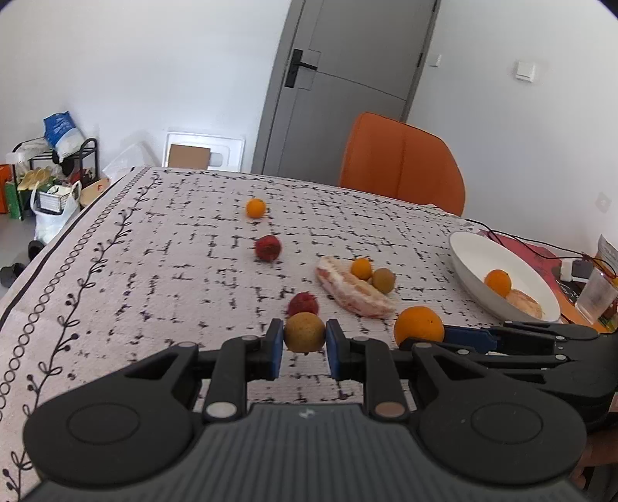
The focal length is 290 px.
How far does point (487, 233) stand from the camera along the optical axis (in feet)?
1.862

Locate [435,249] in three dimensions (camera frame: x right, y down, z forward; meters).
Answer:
(0.196, -0.013, 0.407)

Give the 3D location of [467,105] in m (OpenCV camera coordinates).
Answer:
(0.796, -0.754, 1.117)

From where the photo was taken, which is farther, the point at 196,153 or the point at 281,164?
the point at 281,164

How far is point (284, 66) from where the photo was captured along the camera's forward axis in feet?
4.368

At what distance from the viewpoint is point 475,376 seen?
0.233 ft

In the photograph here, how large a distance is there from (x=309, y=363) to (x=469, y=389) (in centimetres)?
14.5

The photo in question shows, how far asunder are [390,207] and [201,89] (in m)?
1.382

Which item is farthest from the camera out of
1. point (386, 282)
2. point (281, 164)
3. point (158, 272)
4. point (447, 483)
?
point (281, 164)

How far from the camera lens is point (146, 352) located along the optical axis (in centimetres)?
16.1

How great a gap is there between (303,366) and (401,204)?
442mm

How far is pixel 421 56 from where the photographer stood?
1.384m

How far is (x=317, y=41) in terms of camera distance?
1.272 m

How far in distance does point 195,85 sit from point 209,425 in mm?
1702

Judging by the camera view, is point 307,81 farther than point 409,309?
Yes

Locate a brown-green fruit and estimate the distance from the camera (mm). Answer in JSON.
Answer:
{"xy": [304, 333], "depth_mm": 139}

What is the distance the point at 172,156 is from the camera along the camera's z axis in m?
1.449

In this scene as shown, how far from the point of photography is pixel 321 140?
5.332ft
